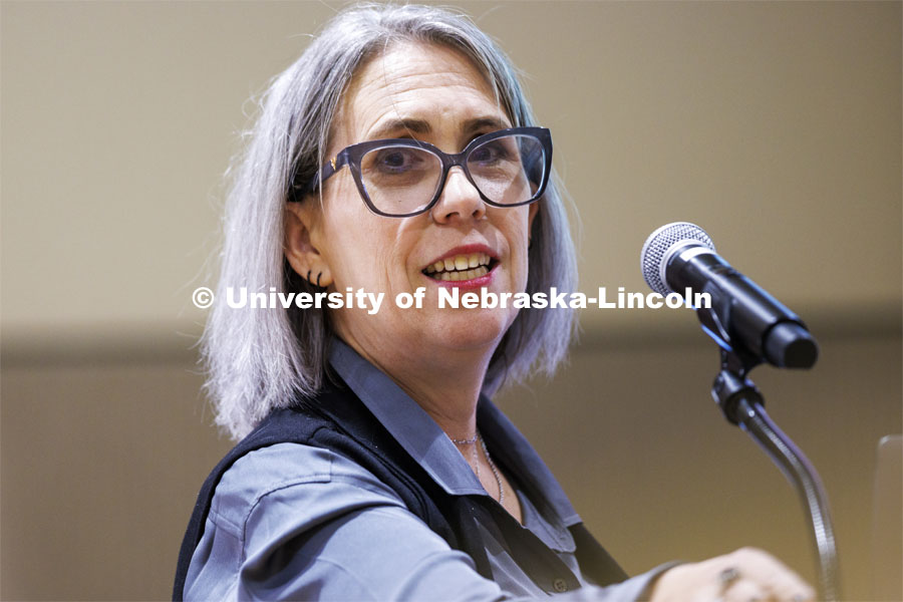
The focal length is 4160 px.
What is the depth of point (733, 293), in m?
2.286
